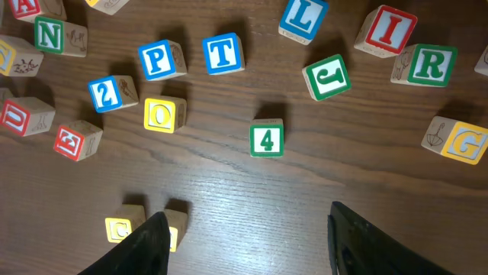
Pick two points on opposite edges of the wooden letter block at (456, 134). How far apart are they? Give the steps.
Physical size ≈ 3.0 cm
Edge pixels: (450, 157), (461, 121)
Size in the image = √((461 - 450)² + (157 - 121)²) = 38 px
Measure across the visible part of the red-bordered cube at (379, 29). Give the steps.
Physical size ≈ 3.7 cm
Edge pixels: (363, 22), (406, 41)
Size in the image = √((406 - 363)² + (41 - 22)²) = 47 px
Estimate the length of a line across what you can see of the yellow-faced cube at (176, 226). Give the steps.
Physical size ≈ 4.2 cm
Edge pixels: (176, 211), (176, 251)
Size in the image = 251 - 211 = 40 px
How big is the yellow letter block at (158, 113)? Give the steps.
Physical size ≈ 3.9 cm
Edge pixels: (144, 113), (185, 115)
Size in the image = √((185 - 144)² + (115 - 113)²) = 41 px
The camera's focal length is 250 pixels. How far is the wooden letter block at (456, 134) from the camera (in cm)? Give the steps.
Distance = focal length × physical size / size in the image = 250 × 3.0 / 38 = 19.7 cm
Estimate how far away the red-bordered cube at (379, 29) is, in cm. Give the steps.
Distance = focal length × physical size / size in the image = 250 × 3.7 / 47 = 19.7 cm
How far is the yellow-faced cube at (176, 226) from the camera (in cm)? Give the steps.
Distance = focal length × physical size / size in the image = 250 × 4.2 / 40 = 26.2 cm
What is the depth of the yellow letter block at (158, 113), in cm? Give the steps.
Distance = focal length × physical size / size in the image = 250 × 3.9 / 41 = 23.8 cm
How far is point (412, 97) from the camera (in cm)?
22.4
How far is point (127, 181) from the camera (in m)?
0.286
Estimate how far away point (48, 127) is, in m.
0.281
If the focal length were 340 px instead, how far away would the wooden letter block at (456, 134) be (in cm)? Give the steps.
Distance = focal length × physical size / size in the image = 340 × 3.0 / 38 = 26.8 cm
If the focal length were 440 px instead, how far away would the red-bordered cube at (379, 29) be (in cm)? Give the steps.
Distance = focal length × physical size / size in the image = 440 × 3.7 / 47 = 34.6 cm
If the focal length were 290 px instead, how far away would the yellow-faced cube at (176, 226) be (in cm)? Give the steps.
Distance = focal length × physical size / size in the image = 290 × 4.2 / 40 = 30.4 cm
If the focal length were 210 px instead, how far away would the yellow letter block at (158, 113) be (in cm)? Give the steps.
Distance = focal length × physical size / size in the image = 210 × 3.9 / 41 = 20.0 cm
